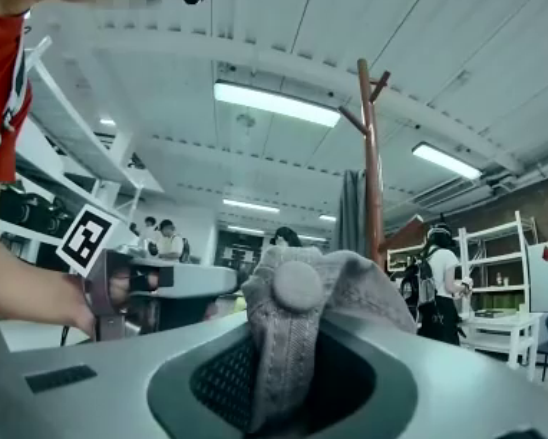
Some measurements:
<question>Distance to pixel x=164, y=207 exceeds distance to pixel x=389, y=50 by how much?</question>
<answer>Estimated 318 centimeters.</answer>
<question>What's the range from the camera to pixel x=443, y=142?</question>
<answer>Pixel x=443, y=142 sits about 229 centimeters away.</answer>
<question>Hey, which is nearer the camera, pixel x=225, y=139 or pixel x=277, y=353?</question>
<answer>That's pixel x=277, y=353.</answer>
